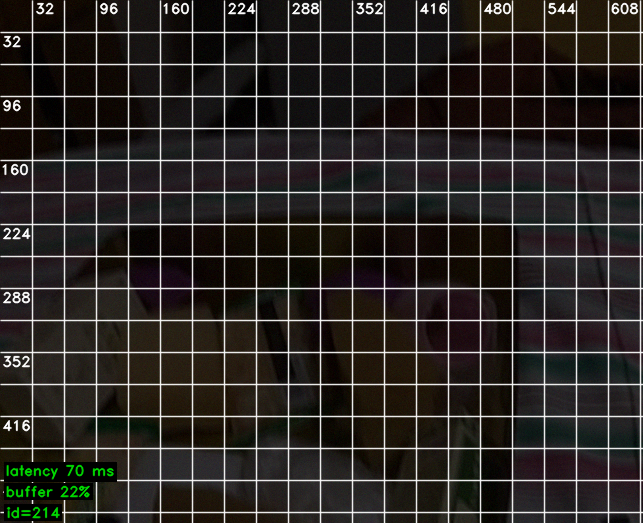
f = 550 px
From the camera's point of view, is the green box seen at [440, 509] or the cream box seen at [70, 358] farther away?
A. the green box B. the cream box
B. the cream box

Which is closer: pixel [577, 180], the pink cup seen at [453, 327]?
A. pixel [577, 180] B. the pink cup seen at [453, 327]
B. the pink cup seen at [453, 327]

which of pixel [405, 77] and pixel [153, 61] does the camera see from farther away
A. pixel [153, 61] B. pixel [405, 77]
A. pixel [153, 61]

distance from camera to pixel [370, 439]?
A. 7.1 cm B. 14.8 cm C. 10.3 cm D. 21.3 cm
D. 21.3 cm

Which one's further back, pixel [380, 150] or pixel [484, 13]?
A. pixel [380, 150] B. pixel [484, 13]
B. pixel [484, 13]

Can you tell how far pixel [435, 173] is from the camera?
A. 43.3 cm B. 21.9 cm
A. 43.3 cm

